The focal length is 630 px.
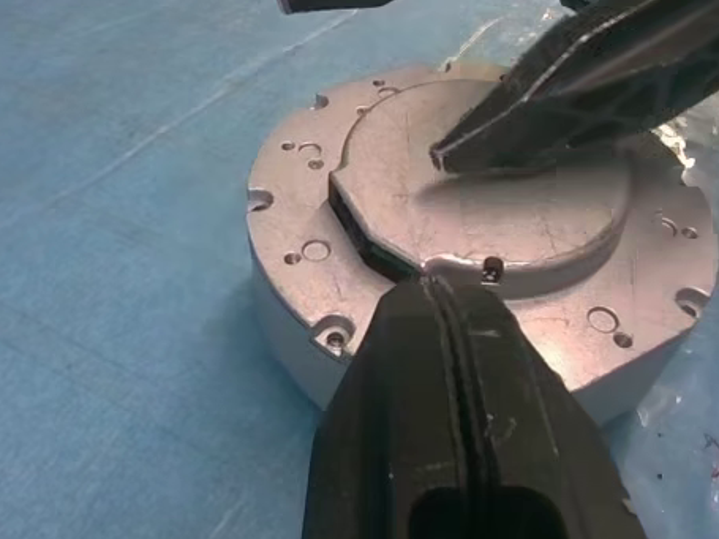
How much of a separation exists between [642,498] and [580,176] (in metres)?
0.064

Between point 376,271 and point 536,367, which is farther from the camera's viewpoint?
point 376,271

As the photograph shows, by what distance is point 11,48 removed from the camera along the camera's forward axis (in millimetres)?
243

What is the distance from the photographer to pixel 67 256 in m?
0.165

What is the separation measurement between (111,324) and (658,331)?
11.8 centimetres

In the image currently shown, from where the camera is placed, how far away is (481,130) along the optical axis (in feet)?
0.361

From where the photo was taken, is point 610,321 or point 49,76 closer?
point 610,321

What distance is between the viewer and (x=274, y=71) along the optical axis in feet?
0.763

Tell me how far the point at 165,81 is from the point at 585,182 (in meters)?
0.167

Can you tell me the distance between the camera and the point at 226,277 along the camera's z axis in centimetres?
16.1

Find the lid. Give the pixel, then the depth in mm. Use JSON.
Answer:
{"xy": [485, 196], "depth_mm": 116}

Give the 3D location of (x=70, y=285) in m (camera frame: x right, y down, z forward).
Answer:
(-0.073, 0.004, 0.158)

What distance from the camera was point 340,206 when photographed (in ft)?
0.394

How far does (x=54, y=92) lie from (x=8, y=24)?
0.219 feet

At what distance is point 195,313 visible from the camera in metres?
0.152

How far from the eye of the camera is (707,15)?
10.7cm

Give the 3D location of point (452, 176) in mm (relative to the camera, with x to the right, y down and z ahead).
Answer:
(18, -18, 119)

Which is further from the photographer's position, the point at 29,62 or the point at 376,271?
the point at 29,62
